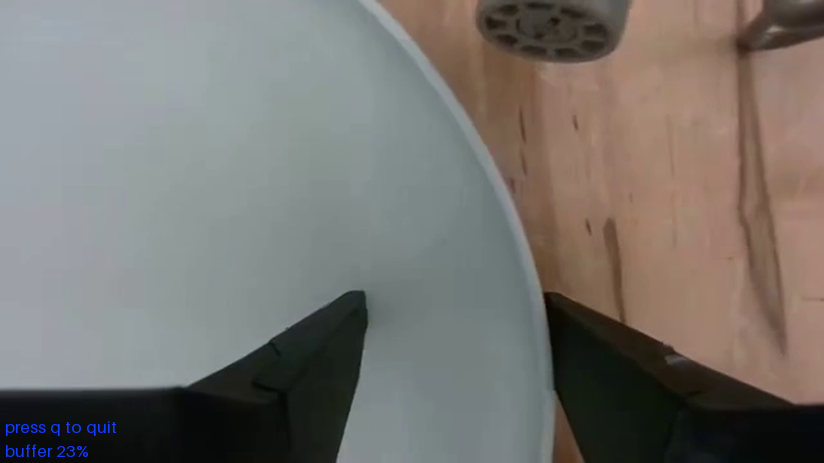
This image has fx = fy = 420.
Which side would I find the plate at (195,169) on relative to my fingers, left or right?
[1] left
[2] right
1
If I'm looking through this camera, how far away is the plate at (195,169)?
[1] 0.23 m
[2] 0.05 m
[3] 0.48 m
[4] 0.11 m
4
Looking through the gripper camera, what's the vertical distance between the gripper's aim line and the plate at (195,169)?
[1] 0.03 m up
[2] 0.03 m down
1
